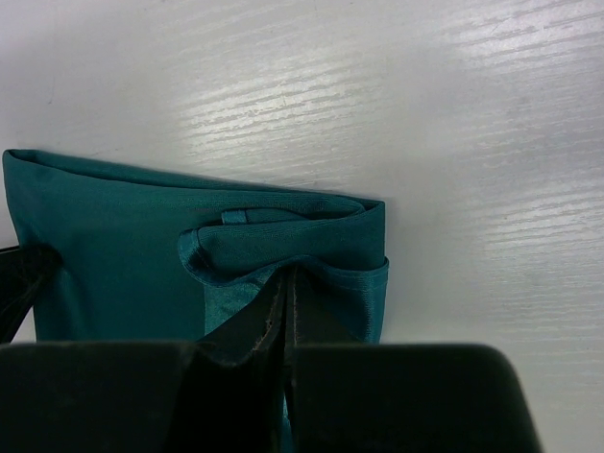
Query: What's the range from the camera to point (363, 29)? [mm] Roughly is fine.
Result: 119
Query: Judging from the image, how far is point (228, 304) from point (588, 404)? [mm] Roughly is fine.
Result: 144
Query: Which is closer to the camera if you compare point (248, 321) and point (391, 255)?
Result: point (248, 321)
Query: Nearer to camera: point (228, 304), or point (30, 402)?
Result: point (30, 402)
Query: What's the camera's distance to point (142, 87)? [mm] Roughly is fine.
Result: 145
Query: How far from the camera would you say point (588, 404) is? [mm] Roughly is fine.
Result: 140
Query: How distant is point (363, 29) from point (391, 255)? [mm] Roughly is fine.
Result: 78
